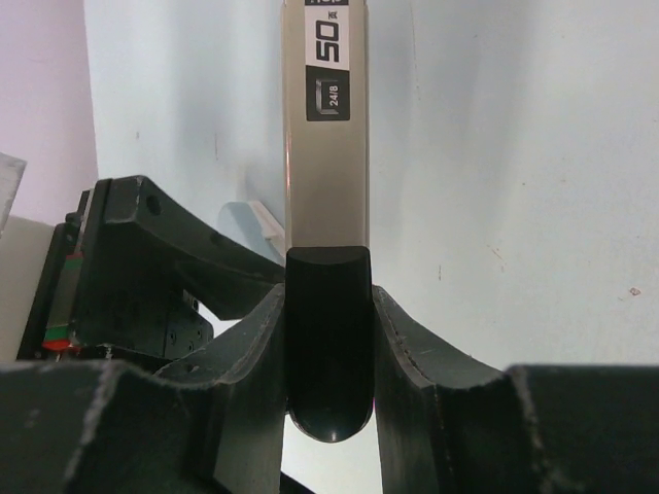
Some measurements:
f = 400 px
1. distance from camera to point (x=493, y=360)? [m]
0.253m
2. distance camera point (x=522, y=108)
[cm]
22.1cm
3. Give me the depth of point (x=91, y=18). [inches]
19.1in
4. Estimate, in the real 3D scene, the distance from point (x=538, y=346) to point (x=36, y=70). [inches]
23.6in
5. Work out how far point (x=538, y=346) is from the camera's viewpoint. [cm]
23.6cm
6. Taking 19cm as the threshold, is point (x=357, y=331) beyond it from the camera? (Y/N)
N
